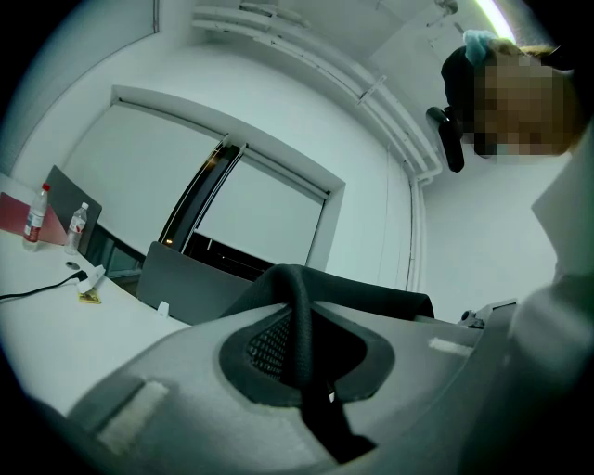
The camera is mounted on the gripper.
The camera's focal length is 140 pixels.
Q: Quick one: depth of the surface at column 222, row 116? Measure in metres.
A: The estimated depth of the surface at column 222, row 116 from the camera is 0.618 m.
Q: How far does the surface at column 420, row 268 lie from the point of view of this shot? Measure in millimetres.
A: Relative to the camera, the surface at column 420, row 268 sits at a depth of 1182 mm.
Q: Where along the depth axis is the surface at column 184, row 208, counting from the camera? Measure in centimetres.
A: Seen from the camera, the surface at column 184, row 208 lies at a depth of 64.8 cm.
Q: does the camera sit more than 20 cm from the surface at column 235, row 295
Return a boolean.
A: true
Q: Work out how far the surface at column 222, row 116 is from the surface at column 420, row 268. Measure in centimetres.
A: The distance from the surface at column 222, row 116 to the surface at column 420, row 268 is 211.0 cm.
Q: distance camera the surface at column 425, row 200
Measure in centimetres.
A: The surface at column 425, row 200 has a depth from the camera of 150.7 cm.
